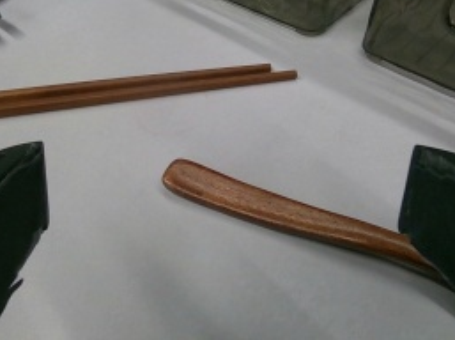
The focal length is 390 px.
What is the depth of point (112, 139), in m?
0.195
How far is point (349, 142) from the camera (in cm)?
17.4
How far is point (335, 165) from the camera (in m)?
0.167
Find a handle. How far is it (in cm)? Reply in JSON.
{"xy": [204, 185], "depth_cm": 16.3}
